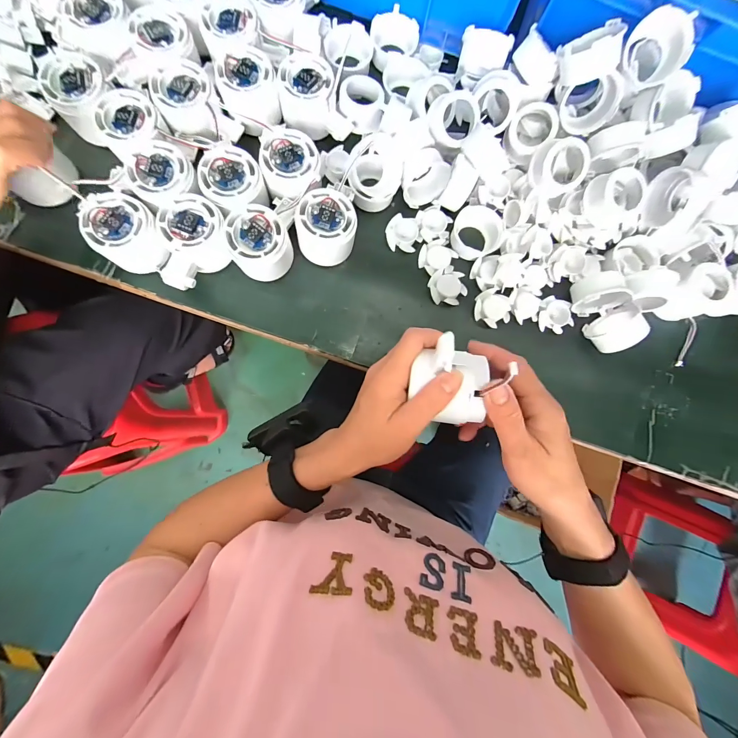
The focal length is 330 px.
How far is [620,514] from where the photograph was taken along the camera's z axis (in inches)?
39.04

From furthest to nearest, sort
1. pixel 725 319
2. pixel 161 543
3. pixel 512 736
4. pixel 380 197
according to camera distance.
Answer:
pixel 725 319 > pixel 380 197 > pixel 161 543 > pixel 512 736

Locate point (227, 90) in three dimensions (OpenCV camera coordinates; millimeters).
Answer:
(-140, -275, 327)

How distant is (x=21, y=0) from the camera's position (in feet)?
1.12

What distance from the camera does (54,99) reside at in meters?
0.31

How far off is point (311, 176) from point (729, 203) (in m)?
0.42

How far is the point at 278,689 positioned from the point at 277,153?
395 millimetres

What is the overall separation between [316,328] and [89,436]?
0.46 metres

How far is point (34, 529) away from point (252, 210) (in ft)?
4.62

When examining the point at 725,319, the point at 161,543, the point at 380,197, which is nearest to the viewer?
the point at 161,543

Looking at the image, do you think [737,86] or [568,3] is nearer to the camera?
[568,3]

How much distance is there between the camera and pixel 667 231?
0.36 meters

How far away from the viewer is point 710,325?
42.8cm

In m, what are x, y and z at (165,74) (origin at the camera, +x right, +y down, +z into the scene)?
(-0.195, -0.282, 0.318)

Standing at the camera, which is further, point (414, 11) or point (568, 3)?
point (414, 11)

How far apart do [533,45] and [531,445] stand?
0.41 metres

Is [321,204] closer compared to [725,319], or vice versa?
[321,204]

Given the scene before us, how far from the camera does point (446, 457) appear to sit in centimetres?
51.5

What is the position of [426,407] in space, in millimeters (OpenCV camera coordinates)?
(41, 28, 238)

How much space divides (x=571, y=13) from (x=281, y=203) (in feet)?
1.09

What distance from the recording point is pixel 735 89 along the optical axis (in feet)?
1.15

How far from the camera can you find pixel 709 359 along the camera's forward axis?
0.43 metres

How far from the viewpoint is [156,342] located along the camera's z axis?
20.04 inches
